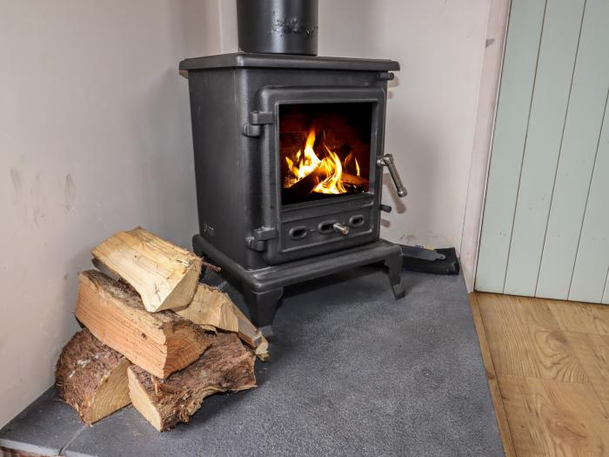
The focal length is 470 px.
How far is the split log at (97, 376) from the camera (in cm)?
109.8
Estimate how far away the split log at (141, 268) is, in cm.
113.3
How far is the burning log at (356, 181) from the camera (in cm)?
158.2
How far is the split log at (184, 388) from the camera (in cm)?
109.1
